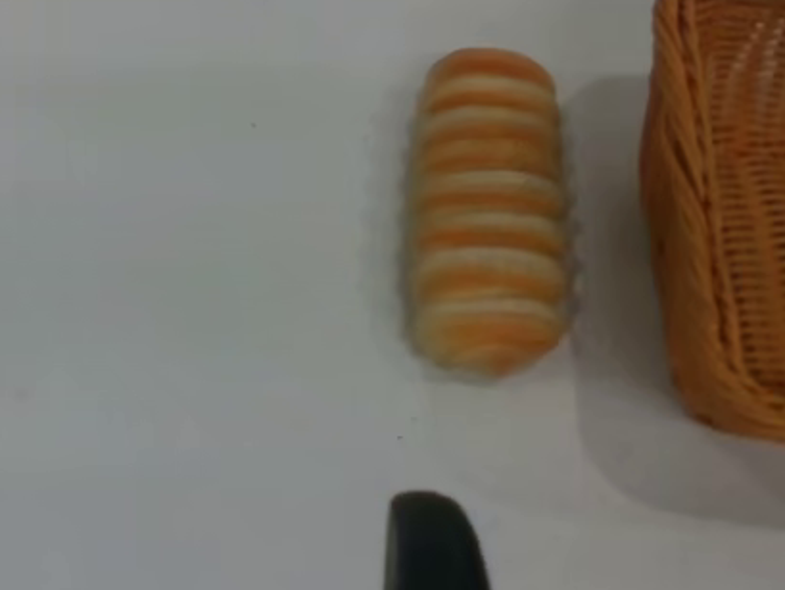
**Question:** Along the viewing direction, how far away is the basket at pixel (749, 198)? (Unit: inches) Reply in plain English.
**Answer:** The basket at pixel (749, 198) is at a depth of 19.5 in.

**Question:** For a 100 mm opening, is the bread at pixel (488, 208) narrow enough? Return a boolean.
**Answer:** True

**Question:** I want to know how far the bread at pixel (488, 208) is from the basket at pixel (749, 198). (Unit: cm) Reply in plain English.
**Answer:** Straight-line distance, the bread at pixel (488, 208) to the basket at pixel (749, 198): 11.6 cm.

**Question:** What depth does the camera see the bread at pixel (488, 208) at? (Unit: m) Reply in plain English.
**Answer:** The bread at pixel (488, 208) sits 0.472 m from the camera.

